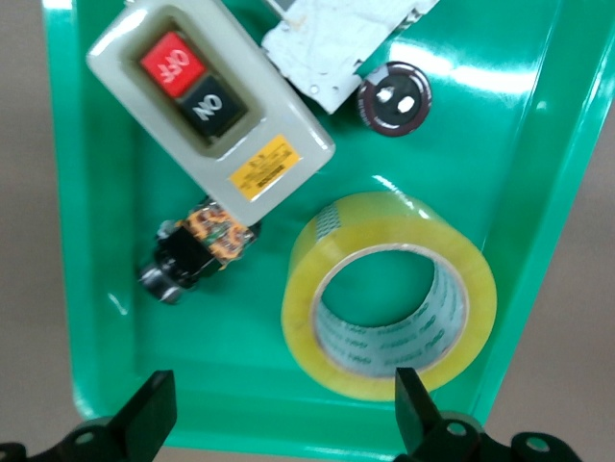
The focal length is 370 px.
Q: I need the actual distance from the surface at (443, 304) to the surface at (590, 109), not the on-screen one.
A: ~12.4 centimetres
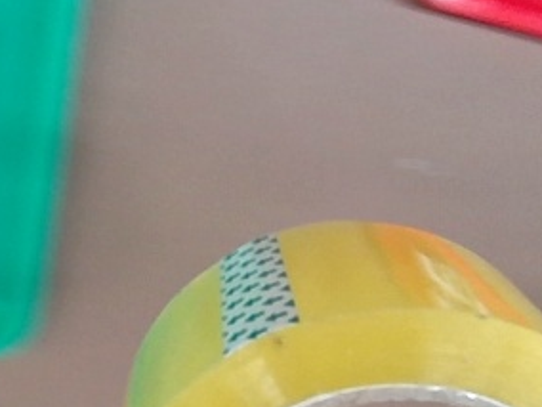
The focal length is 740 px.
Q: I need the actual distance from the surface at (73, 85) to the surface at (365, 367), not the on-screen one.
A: ~42.8 centimetres
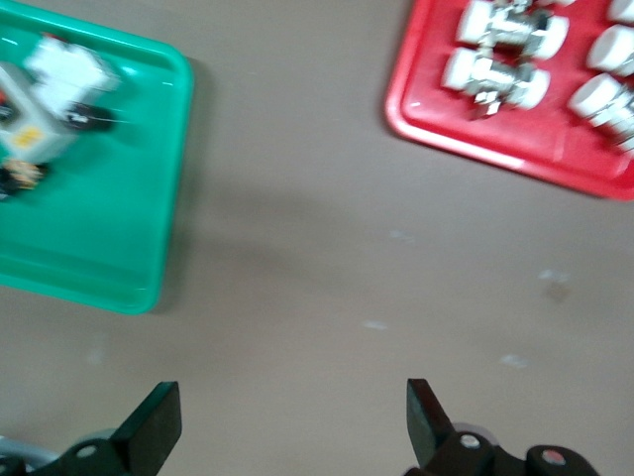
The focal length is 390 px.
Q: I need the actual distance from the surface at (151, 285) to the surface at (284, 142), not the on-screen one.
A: ~24.7 centimetres
